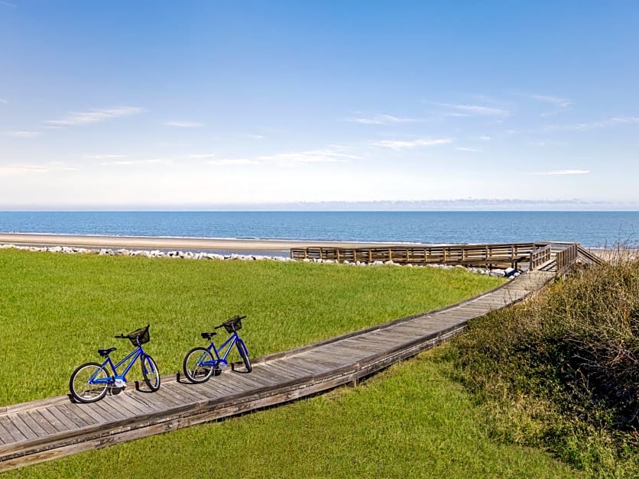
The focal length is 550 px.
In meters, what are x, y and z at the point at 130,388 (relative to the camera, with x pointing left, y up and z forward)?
(3.46, -2.73, 10.04)

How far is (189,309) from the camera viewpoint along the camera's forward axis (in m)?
18.8

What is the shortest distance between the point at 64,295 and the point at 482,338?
1517 centimetres

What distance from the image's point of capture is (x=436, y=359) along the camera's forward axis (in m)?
13.4

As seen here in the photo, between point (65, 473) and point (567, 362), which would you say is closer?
point (65, 473)

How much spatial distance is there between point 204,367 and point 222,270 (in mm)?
18378

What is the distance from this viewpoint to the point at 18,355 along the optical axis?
1304 centimetres

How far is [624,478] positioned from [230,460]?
5730 mm

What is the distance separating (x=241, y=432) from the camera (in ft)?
30.6

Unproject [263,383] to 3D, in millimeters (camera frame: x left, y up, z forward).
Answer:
(1070, -2750, 10456)

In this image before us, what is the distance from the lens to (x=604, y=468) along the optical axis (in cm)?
816

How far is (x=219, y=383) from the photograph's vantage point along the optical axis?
10453 mm

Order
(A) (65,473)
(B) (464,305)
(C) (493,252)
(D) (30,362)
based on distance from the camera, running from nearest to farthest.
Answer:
(A) (65,473), (D) (30,362), (B) (464,305), (C) (493,252)

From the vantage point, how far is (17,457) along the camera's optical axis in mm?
7381

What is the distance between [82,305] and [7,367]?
683 cm

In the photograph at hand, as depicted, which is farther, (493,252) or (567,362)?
(493,252)

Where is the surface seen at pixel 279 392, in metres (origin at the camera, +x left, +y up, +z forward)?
(0.74, -2.82, 10.14)

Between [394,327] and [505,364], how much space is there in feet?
14.0

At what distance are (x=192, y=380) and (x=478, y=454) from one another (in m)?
5.27

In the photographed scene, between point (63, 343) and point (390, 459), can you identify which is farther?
point (63, 343)

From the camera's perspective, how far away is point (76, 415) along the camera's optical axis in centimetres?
877

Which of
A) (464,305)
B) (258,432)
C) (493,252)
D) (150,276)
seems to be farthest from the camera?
(493,252)

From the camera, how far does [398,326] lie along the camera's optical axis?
15.7 m
